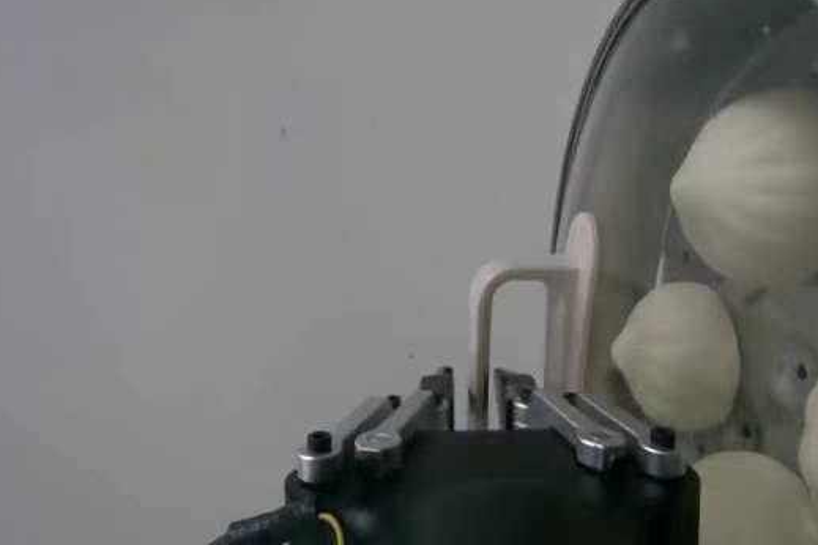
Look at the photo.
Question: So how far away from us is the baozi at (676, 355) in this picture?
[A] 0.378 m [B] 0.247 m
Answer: [B]

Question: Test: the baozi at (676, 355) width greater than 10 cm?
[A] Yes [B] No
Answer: [B]

